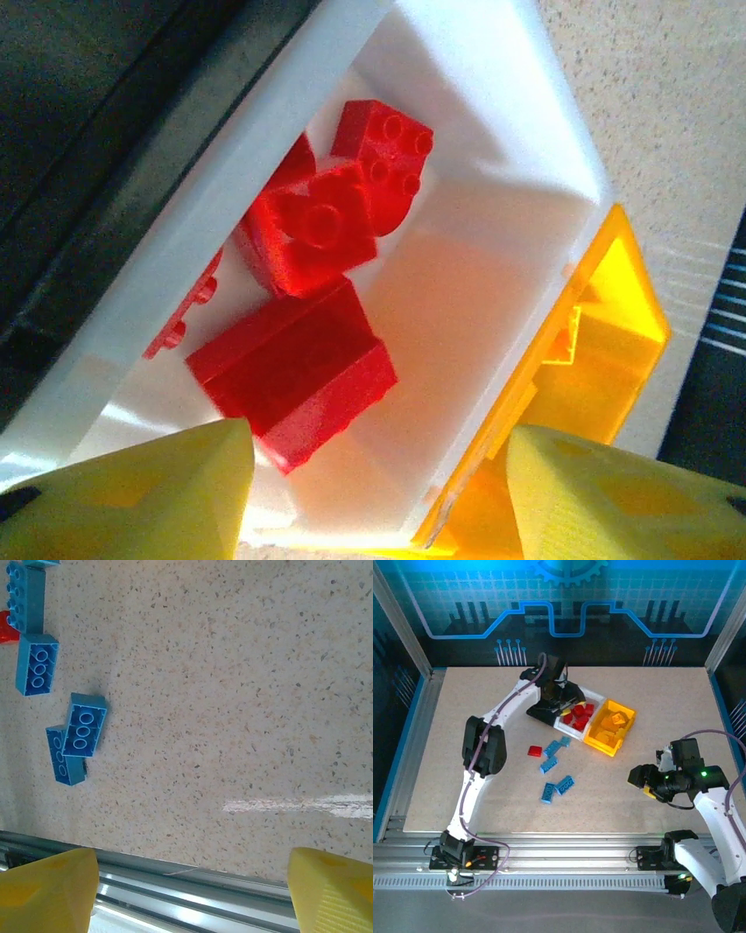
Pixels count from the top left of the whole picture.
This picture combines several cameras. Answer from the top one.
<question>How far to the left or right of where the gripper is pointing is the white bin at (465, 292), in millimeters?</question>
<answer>right: 33 mm</answer>
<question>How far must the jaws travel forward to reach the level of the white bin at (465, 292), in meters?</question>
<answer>0.087 m</answer>
